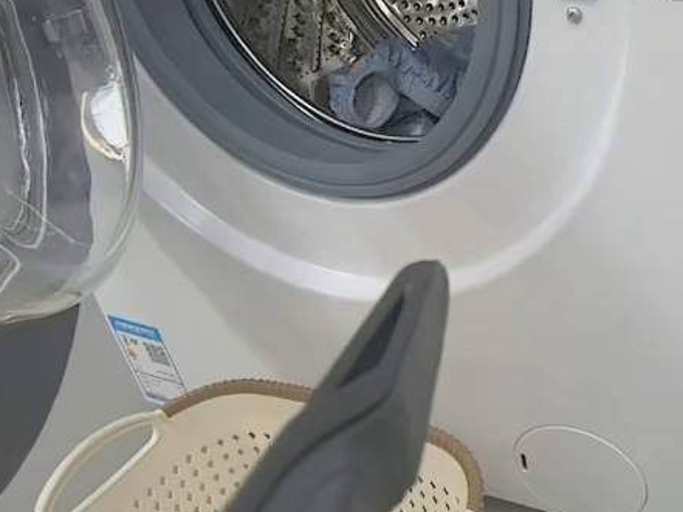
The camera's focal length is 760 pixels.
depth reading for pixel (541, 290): 18.3 in
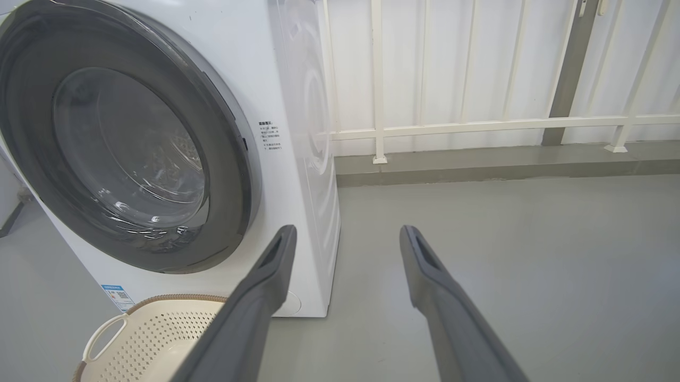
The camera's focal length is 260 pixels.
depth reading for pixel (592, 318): 20.8 in
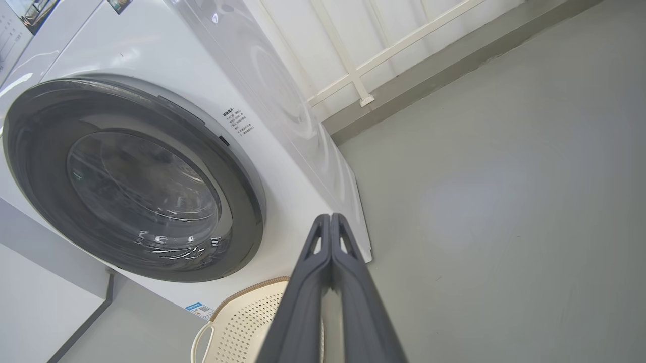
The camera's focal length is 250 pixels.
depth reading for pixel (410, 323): 18.2 in
